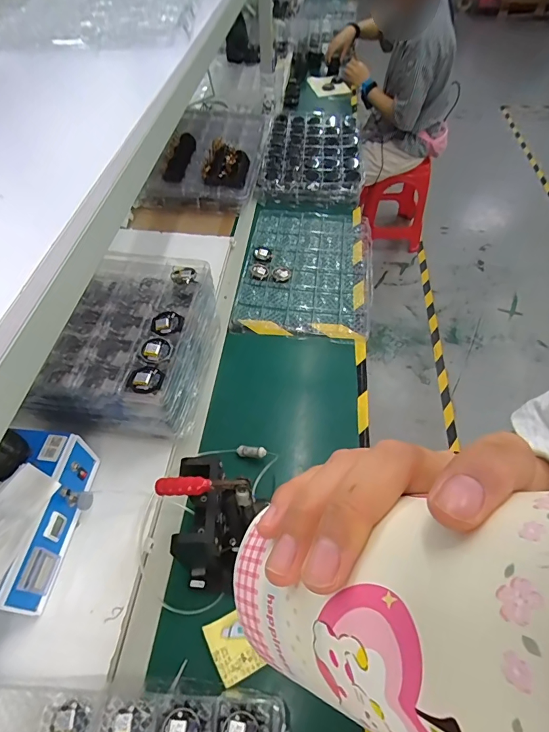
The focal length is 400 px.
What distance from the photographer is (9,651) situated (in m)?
0.546

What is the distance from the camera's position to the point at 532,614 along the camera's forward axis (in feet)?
0.250

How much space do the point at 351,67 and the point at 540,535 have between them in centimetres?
251.3

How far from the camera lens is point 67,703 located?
1.601 ft

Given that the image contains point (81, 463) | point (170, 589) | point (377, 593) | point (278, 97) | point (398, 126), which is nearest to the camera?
point (377, 593)

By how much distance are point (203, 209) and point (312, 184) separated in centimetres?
32.2

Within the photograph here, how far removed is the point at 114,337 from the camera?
2.216 feet

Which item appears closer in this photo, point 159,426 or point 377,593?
point 377,593

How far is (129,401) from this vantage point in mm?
605

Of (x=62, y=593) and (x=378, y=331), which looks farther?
(x=378, y=331)

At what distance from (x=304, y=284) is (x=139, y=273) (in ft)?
1.261

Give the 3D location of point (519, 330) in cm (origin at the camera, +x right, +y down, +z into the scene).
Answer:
(114.2, -16.4, 187.3)

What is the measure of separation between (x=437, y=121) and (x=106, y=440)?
197.4cm

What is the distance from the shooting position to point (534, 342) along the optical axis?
1821 mm

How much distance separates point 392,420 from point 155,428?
46.86 inches

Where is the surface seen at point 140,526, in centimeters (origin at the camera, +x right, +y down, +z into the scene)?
(-20.7, 24.7, 62.0)

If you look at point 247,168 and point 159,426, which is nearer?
point 159,426

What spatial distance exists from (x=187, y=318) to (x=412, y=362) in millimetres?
1345

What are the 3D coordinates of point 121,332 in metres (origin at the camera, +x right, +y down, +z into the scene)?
(-0.274, -0.059, 0.716)

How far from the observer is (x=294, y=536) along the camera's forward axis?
0.138 metres

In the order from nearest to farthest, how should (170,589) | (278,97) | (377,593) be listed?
(377,593), (170,589), (278,97)

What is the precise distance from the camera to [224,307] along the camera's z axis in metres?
0.937

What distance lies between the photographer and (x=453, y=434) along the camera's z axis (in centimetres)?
154.7
